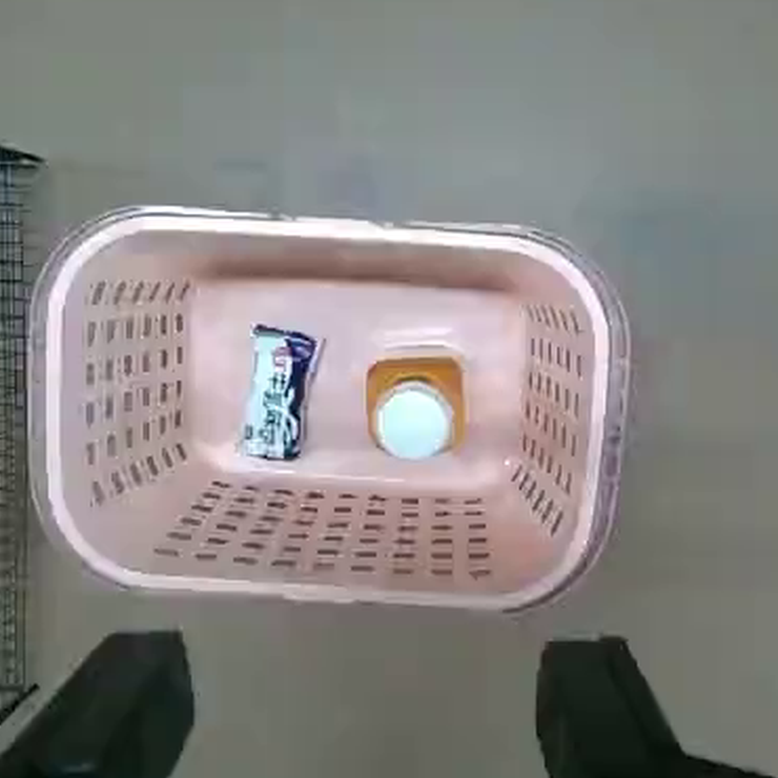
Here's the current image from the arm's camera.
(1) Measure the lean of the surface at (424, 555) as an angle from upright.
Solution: 4 deg
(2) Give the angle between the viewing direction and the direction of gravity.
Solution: 8 deg
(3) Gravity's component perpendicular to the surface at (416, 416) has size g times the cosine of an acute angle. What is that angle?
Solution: 9 deg
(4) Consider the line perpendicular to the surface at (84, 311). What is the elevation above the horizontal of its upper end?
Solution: 4 deg
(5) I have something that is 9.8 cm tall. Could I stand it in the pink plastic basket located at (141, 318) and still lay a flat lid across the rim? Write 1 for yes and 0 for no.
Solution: 1
